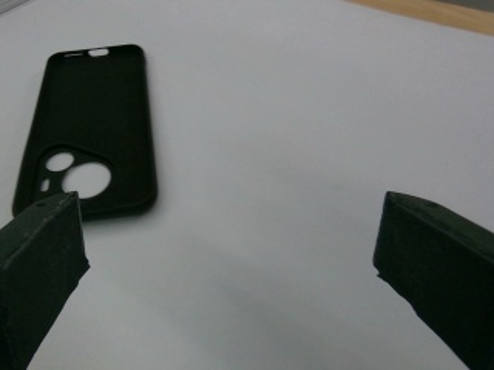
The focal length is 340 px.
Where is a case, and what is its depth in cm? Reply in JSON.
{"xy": [90, 128], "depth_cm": 22.9}
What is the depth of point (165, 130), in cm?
22.9
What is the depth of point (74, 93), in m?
0.254
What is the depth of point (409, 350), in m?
0.142
